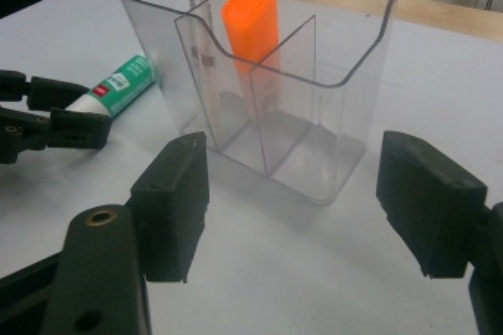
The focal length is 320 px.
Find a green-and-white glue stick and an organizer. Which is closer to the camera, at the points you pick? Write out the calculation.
Green-and-white glue stick: at (120, 87), depth ≈ 25.0 cm
Organizer: at (281, 108), depth ≈ 14.8 cm
Compare the depths: 14.8 < 25.0
Closer to the camera: organizer
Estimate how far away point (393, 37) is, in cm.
30.1
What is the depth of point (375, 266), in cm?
16.4
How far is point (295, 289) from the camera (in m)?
0.160
